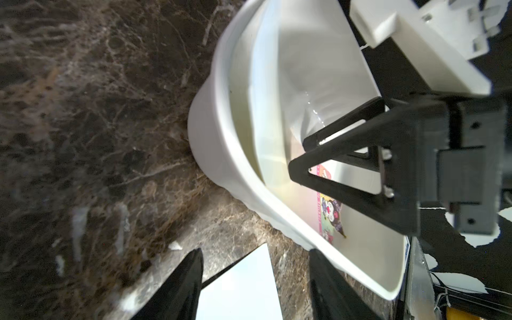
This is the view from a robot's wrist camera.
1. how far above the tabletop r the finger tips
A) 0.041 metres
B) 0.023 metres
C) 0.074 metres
A) 0.041 metres
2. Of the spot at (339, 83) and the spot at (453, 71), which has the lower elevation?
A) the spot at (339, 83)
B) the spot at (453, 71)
A) the spot at (339, 83)
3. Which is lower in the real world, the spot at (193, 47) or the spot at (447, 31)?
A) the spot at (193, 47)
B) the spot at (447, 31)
A) the spot at (193, 47)
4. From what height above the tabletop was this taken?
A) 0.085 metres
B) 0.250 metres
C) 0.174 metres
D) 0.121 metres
D) 0.121 metres
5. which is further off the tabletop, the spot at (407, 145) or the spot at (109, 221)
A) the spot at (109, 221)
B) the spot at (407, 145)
B) the spot at (407, 145)
